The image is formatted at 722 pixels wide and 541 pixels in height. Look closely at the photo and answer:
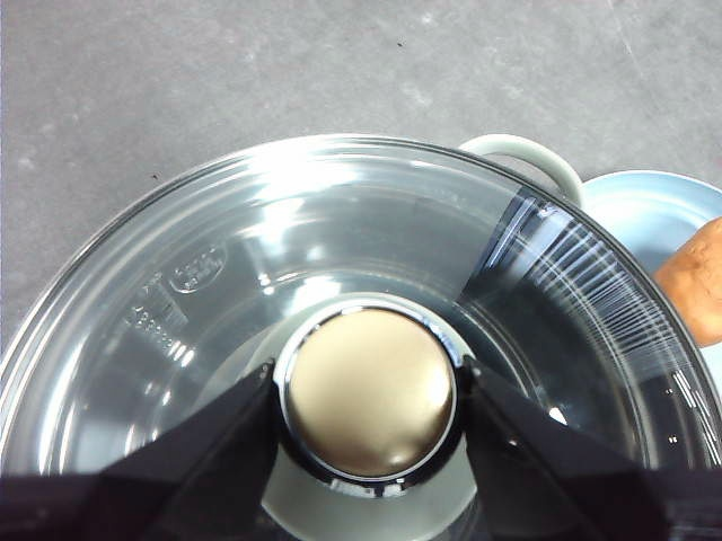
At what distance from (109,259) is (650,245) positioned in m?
0.339

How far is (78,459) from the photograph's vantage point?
175 mm

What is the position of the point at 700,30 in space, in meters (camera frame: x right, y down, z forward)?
(0.297, -0.216, 0.460)

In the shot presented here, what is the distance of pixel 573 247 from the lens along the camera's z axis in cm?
19.8

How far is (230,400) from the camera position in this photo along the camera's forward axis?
0.105 m

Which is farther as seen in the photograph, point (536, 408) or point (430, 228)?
point (430, 228)

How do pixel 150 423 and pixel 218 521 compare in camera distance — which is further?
pixel 150 423

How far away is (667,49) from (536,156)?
30.6 cm

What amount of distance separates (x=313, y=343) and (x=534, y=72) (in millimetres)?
393

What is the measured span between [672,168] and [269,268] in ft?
1.111

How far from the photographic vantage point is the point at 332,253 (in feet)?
0.734

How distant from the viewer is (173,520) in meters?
0.072

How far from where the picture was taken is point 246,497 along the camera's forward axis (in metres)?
0.100

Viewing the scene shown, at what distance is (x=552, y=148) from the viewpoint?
1.303 feet

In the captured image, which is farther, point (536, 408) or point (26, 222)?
point (26, 222)

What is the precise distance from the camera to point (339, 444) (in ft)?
0.338

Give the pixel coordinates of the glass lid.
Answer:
(340, 225)

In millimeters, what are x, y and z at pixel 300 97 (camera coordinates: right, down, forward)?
(-54, -136, 400)
